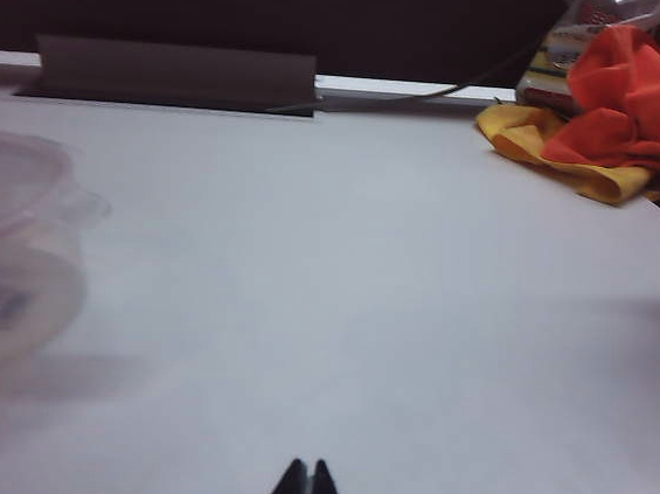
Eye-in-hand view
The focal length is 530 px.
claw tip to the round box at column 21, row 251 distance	0.373 meters
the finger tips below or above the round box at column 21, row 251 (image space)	below
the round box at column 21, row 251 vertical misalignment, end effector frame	down by 0.117 meters
